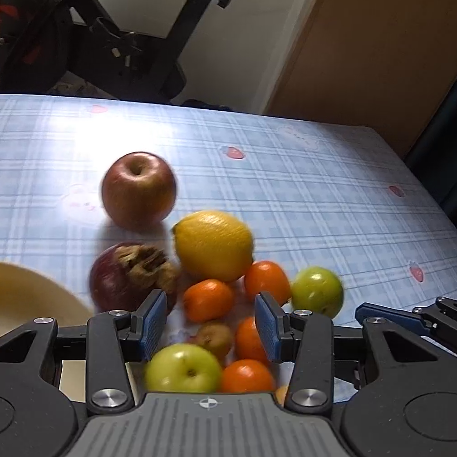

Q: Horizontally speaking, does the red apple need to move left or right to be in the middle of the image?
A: Right
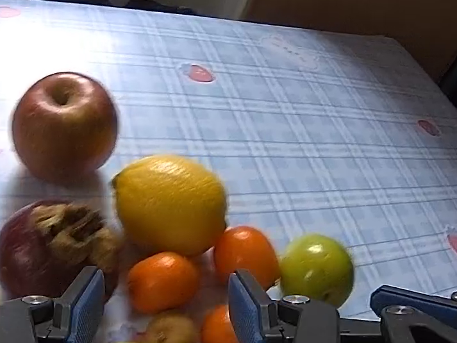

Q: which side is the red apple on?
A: Left
